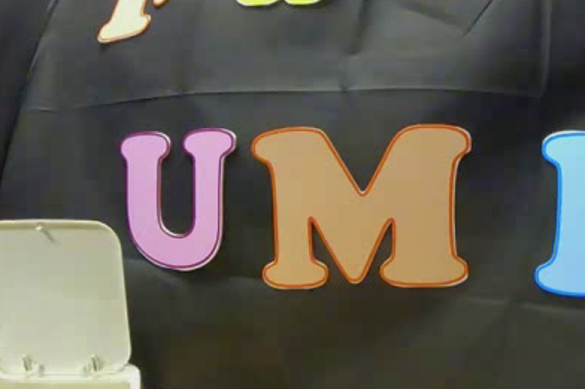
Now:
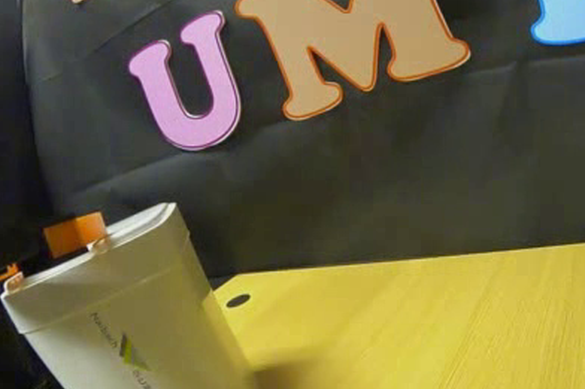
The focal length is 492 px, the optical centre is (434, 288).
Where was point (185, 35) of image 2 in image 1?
[190, 142]
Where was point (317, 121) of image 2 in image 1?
[291, 293]
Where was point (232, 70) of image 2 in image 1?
[223, 204]
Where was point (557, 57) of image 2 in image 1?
[550, 305]
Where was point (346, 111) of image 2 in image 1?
[325, 293]
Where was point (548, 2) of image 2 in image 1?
[562, 244]
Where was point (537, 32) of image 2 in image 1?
[541, 274]
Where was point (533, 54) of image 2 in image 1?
[528, 295]
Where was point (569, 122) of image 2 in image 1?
[538, 370]
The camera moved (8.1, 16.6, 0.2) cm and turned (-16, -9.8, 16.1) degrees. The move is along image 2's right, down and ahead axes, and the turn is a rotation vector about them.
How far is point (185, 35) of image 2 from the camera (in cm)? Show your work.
Match in image 1: (190, 142)
Lens distortion: too large to triangulate
Depth by eye ≈ 76.4 cm
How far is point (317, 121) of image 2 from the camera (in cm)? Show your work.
Match in image 1: (291, 293)
Lens distortion: too large to triangulate
Depth by eye ≈ 80.6 cm
